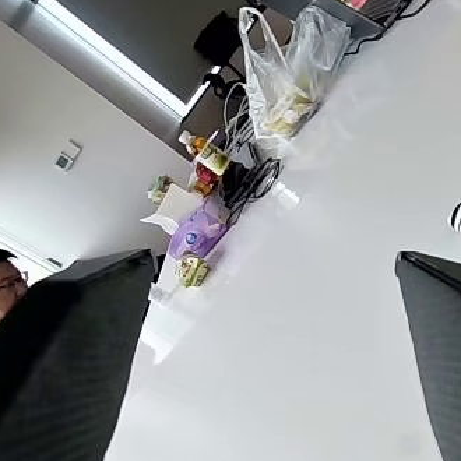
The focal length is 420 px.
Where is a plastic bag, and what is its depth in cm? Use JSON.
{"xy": [289, 77], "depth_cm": 77.3}
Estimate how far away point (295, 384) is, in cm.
32.4
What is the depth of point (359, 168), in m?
0.466
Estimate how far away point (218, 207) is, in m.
0.826
